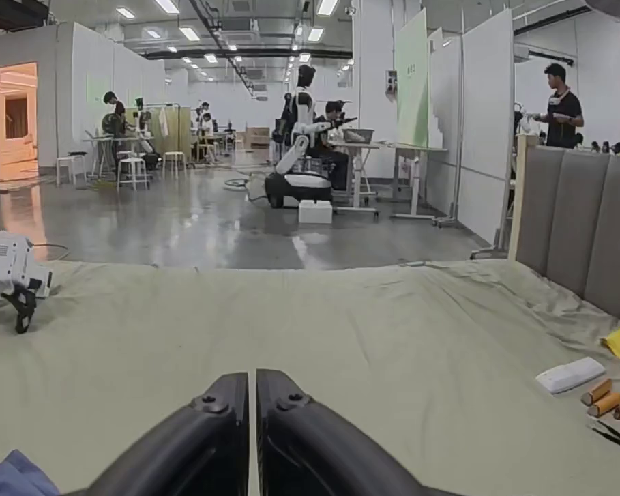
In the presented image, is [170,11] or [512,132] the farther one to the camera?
[170,11]

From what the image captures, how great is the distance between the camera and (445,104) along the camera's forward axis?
11.646 feet

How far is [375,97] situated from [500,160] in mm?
3391

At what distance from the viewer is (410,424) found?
0.484 metres

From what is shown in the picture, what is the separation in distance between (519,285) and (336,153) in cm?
381.0

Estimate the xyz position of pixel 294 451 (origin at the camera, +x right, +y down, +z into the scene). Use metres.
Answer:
(-0.002, 0.044, 0.076)

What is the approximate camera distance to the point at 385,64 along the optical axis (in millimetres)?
5387

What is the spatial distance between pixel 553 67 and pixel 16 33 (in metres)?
8.387

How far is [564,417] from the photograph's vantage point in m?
0.463

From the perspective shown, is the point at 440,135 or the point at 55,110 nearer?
the point at 440,135

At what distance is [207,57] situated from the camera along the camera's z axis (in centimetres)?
637.3

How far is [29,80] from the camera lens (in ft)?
17.555

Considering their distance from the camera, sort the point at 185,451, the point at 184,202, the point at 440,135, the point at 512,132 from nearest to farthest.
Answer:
the point at 185,451
the point at 512,132
the point at 440,135
the point at 184,202

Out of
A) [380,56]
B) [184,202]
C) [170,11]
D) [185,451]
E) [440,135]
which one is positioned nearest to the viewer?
[185,451]

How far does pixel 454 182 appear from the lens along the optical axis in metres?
3.448

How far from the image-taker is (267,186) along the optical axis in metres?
4.024

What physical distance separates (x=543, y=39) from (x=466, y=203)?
671.6 centimetres

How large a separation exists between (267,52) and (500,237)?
5.673 metres

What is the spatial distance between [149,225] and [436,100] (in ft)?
10.288

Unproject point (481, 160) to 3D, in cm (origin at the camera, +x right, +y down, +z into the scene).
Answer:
(137.6, -65.8, 286.3)

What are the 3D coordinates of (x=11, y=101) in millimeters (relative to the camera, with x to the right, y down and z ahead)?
(-5499, -2636, 5351)

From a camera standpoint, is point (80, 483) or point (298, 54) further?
point (298, 54)

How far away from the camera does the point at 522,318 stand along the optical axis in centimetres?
75.3
